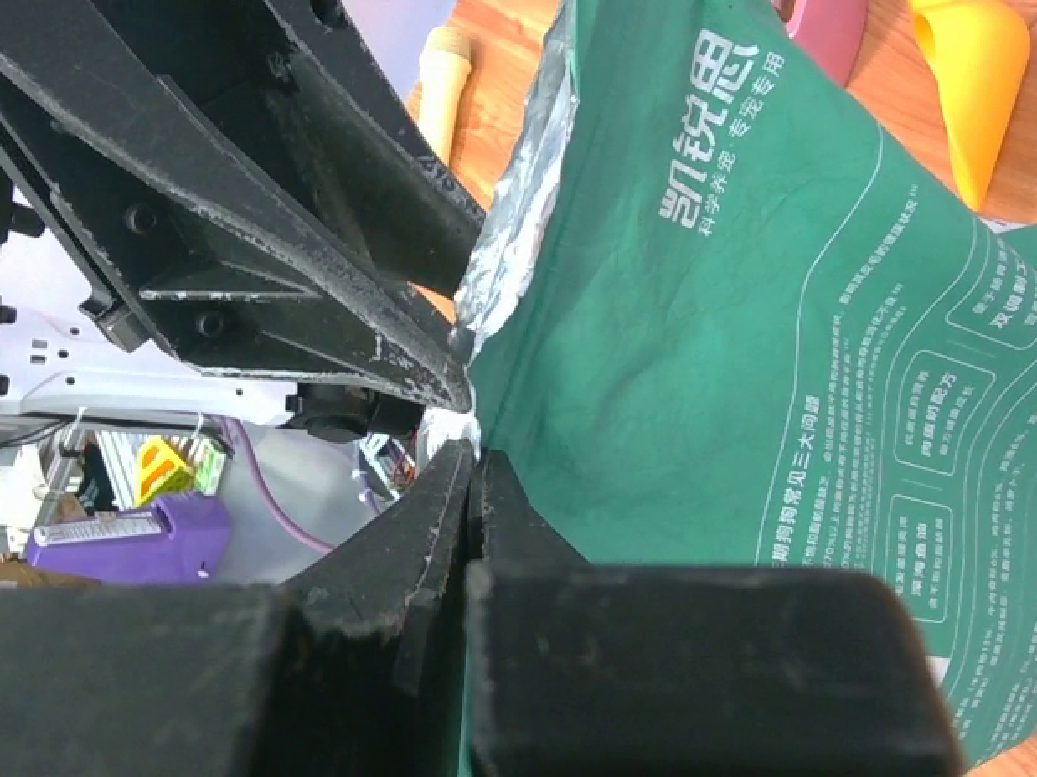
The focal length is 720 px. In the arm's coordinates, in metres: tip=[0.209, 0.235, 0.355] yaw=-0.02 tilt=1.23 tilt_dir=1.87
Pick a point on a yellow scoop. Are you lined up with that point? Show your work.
Yellow scoop: at (972, 32)
Spot straight below the gripper: (897, 508)
Error right in the picture ≈ 0.076 m
Error up in the picture ≈ 0.233 m
Picture right, in the arm's axes = (cos(yaw), sin(yaw)) = (cos(-0.02), sin(-0.02)) = (1.000, -0.020)
Picture up, in the arm's axes = (-sin(yaw), cos(yaw)) = (0.020, 1.000)
Move = error right · picture right + error up · picture up = 0.076 · (1.000, -0.020) + 0.233 · (0.020, 1.000) = (0.081, 0.231) m
New position = tip + move = (0.209, 0.235) + (0.081, 0.231) = (0.290, 0.466) m
Distance to move = √(0.081² + 0.231²) = 0.245 m
Lined up (within 0.02 m)? 0.245 ≥ 0.02, so no
